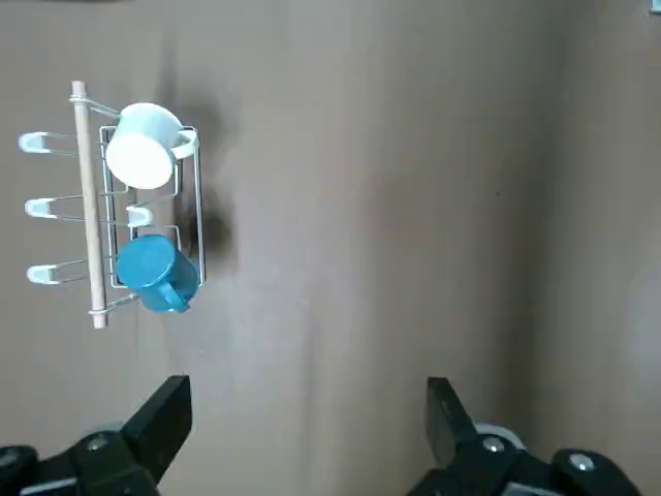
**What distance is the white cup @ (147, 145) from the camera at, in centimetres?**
40.5 cm

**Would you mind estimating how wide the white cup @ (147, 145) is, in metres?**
0.093 m

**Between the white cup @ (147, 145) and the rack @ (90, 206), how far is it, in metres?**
0.084 m

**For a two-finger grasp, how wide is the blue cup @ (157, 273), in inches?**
2.4 in

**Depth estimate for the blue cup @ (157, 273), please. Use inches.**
16.7 in

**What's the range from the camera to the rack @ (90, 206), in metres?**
0.403 m

